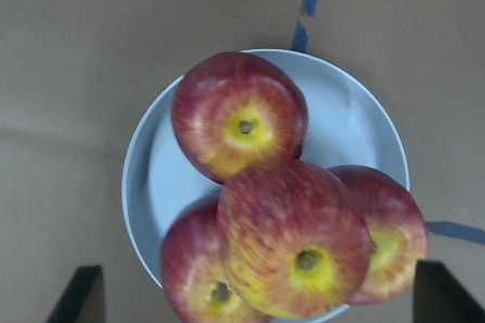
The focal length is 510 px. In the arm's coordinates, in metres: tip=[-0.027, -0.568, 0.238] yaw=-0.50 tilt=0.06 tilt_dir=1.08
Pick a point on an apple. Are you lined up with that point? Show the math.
Apple: at (298, 240)
Where the gripper would land: (245, 211)
Error right in the picture ≈ 0.022 m
Error up in the picture ≈ -0.012 m
Picture right, in the arm's axes = (cos(yaw), sin(yaw)) = (cos(-0.50), sin(-0.50)) = (0.878, -0.479)
Picture up, in the arm's axes = (-sin(yaw), cos(yaw)) = (0.479, 0.878)
Move = error right * picture right + error up * picture up = 0.022 * (0.878, -0.479) + (-0.012) * (0.479, 0.878) = (0.014, -0.021) m
Target = tip + move = (-0.027, -0.568) + (0.014, -0.021) = (-0.013, -0.589) m
Length of the move = sqrt(0.014^2 + (-0.021)^2) = 0.025 m
Lined up (within 0.02 m)? 0.025 >= 0.02, so no
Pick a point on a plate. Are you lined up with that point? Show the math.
Plate: at (347, 117)
Where the gripper would land: (245, 211)
Error right in the picture ≈ 0.073 m
Error up in the picture ≈ 0.033 m
Picture right, in the arm's axes = (cos(yaw), sin(yaw)) = (cos(-0.50), sin(-0.50)) = (0.878, -0.479)
Picture up, in the arm's axes = (-sin(yaw), cos(yaw)) = (0.479, 0.878)
Move = error right * picture right + error up * picture up = 0.073 * (0.878, -0.479) + 0.033 * (0.479, 0.878) = (0.080, -0.006) m
Target = tip + move = (-0.027, -0.568) + (0.080, -0.006) = (0.053, -0.574) m
Length of the move = sqrt(0.080^2 + (-0.006)^2) = 0.080 m
Lined up (within 0.02 m)? 0.080 >= 0.02, so no
